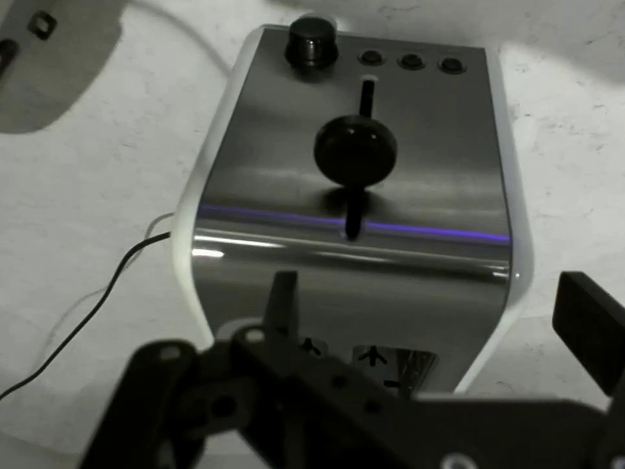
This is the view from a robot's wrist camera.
[INFO] the dark dial at x=310, y=43 rearward offset from the surface at x=491, y=215: 1.9 inches.
[INFO] depth reading for the surface at x=467, y=163: 8.5 inches.
[INFO] the silver toaster at x=424, y=196-the surface at x=177, y=74 closer to camera: The silver toaster at x=424, y=196.
[INFO] the surface at x=120, y=332 z-depth: 28.9 inches.
[INFO] the dark dial at x=310, y=43 to the surface at x=467, y=163 straight line: 4.0 inches.
